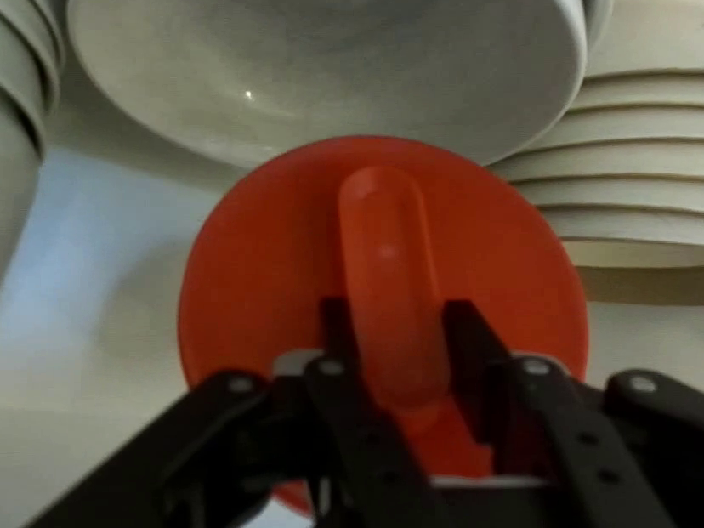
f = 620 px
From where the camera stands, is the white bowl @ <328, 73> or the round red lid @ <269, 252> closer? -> Going with the round red lid.
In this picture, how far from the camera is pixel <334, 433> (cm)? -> 9.8 centimeters from the camera.
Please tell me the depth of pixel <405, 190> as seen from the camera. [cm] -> Around 18.2 centimeters.
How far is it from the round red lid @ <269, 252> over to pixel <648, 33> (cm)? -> My estimate is 21.4 centimeters.
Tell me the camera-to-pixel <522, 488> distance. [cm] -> It's about 9.8 centimeters away.
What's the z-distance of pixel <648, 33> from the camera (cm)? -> The depth is 29.0 centimeters.
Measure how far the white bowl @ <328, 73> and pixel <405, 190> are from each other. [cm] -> Straight line: 9.7 centimeters.
